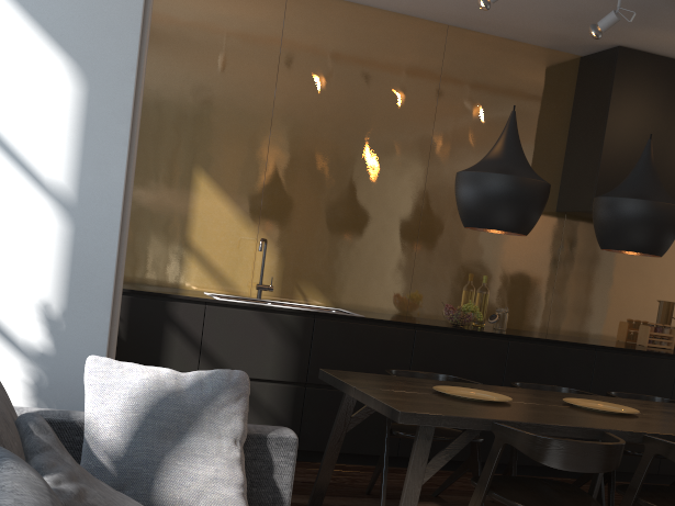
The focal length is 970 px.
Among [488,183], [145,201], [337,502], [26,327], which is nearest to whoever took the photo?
[26,327]

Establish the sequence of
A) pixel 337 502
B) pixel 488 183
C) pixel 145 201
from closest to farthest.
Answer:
1. pixel 488 183
2. pixel 337 502
3. pixel 145 201

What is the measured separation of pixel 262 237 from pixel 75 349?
3120mm

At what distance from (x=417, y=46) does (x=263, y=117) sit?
112cm

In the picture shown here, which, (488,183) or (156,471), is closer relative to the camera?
(156,471)

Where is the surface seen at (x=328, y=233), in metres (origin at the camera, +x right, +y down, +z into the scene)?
(-0.06, -0.12, 6.32)

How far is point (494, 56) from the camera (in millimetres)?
6608

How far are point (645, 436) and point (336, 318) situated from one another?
222 centimetres

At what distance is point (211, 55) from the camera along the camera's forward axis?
607 cm

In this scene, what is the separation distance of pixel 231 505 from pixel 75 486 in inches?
28.5

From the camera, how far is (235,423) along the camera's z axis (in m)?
2.77

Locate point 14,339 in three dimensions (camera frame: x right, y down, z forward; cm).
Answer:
(-101, 27, 307)

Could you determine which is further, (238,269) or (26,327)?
(238,269)

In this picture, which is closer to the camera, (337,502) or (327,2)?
(337,502)

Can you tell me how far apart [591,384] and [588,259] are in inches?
43.4

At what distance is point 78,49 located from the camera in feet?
10.2

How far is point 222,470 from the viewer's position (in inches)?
105

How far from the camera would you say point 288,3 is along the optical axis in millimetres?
6196

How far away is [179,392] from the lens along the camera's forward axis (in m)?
2.74

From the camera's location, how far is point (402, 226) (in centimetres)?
646

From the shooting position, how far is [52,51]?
10.1 feet

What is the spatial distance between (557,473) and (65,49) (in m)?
4.29

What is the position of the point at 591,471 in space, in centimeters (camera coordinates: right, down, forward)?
(93, 80, 347)
